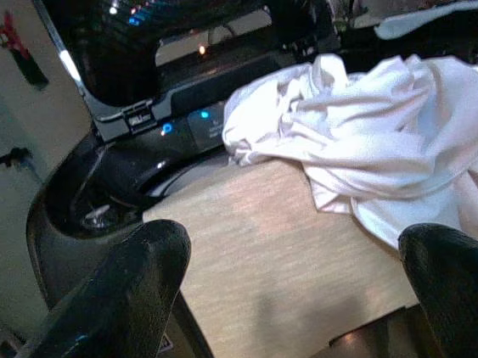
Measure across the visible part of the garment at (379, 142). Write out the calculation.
True size ≈ 13.6 cm
Edges: (378, 236), (381, 62)
Size in the image = sqrt((381 - 378)^2 + (236 - 62)^2) = 174 px
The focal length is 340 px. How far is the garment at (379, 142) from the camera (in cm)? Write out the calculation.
Distance = focal length * true size / size in the image = 340 * 13.6 / 174 = 26.6 cm
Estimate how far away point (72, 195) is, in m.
0.372
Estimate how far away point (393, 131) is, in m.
0.246
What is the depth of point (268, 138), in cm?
30.1
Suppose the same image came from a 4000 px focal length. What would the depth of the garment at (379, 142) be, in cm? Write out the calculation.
Distance = focal length * true size / size in the image = 4000 * 13.6 / 174 = 312.6 cm
